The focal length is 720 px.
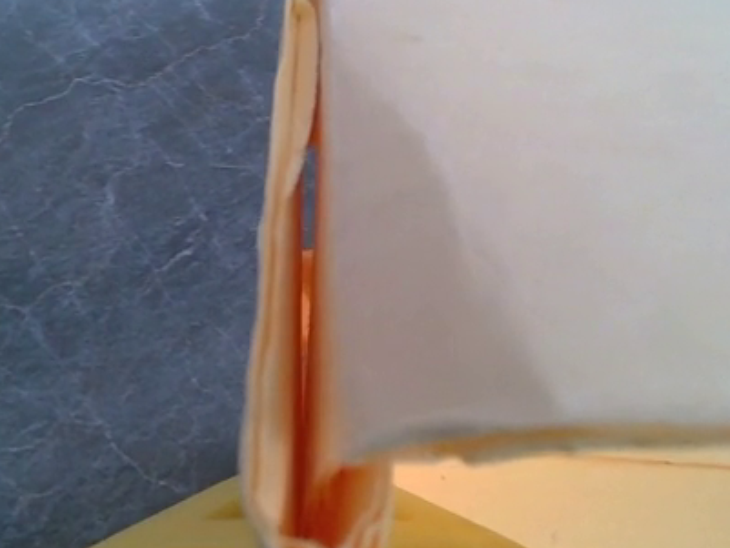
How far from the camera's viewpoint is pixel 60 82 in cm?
15.1

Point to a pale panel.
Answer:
(599, 212)

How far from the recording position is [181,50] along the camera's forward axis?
16.9 cm

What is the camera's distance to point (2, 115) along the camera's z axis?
0.465 feet

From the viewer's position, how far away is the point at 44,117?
0.479ft

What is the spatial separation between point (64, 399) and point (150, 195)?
0.154 feet

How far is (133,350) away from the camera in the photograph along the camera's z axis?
0.448 ft

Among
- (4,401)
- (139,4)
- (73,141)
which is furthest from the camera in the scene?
(139,4)

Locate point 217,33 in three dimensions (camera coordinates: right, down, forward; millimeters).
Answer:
(-37, -61, 176)

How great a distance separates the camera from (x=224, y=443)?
0.454 feet

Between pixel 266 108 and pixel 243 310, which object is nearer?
pixel 243 310

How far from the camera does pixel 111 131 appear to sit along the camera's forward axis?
152 millimetres

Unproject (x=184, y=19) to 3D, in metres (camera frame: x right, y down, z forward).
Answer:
(-0.045, -0.064, 0.173)

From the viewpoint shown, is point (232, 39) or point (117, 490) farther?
point (232, 39)

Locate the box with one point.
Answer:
[308,501]

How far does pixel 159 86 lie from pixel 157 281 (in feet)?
0.160

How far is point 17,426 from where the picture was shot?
0.400ft
